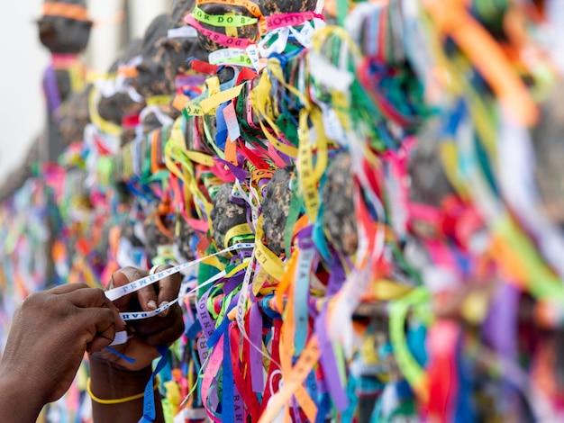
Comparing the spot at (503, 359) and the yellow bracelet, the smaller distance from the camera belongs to the spot at (503, 359).
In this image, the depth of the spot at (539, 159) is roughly 0.935m.
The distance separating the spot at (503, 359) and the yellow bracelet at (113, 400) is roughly 0.622m.
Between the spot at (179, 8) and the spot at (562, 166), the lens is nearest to the spot at (562, 166).
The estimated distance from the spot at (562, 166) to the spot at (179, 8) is 0.795m.
